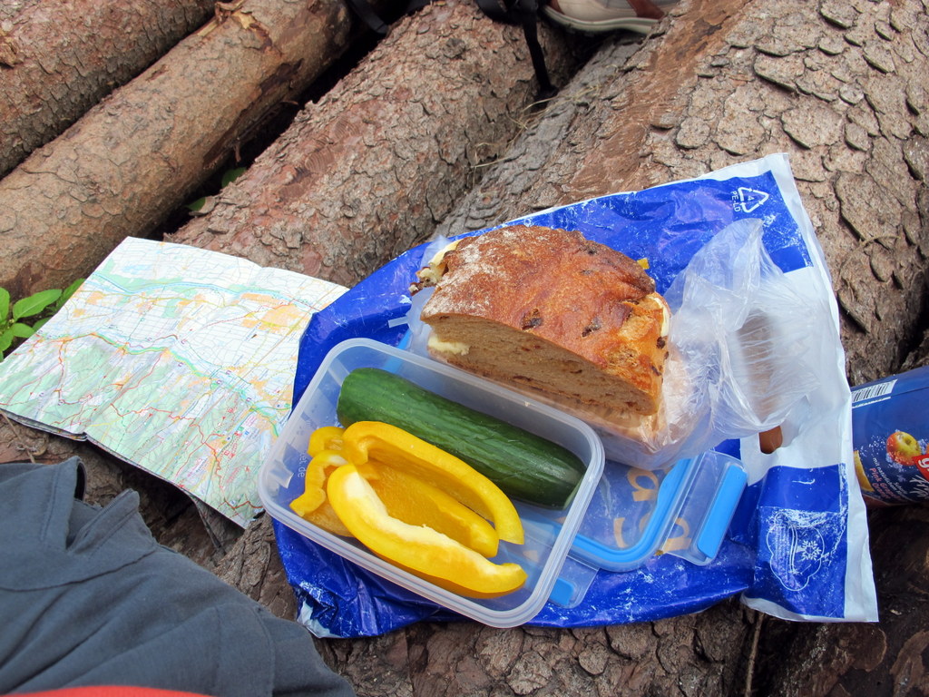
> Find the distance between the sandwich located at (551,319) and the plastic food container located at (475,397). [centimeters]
9.7
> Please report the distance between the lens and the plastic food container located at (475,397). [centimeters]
49.8
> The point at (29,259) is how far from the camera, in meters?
0.653
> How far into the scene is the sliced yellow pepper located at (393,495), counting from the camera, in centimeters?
45.3
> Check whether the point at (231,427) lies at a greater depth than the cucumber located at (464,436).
Yes.
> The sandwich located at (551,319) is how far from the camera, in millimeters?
423
